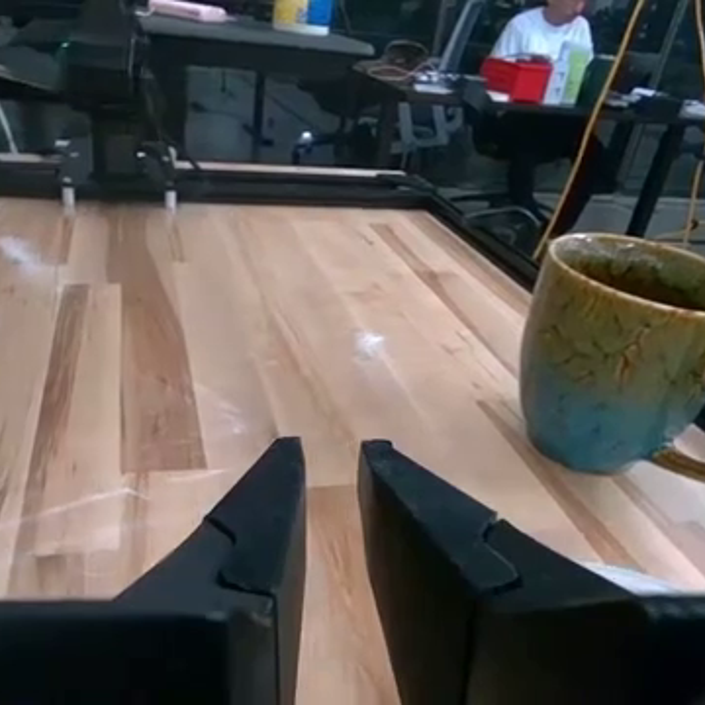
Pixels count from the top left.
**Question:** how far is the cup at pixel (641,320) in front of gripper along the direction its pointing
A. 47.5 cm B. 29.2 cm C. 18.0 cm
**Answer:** C. 18.0 cm

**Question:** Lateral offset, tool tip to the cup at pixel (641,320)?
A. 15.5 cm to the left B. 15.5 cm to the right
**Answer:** B. 15.5 cm to the right

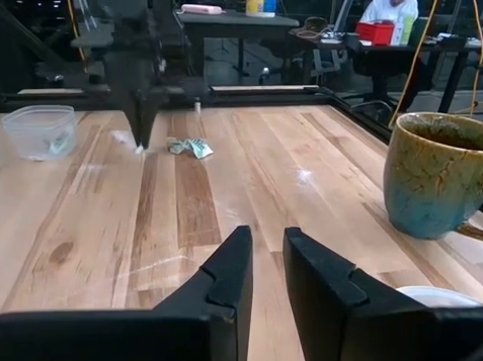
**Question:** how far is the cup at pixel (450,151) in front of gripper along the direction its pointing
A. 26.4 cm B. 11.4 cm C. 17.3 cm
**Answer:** C. 17.3 cm

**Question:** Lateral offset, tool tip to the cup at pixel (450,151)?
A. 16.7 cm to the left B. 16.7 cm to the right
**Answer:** B. 16.7 cm to the right

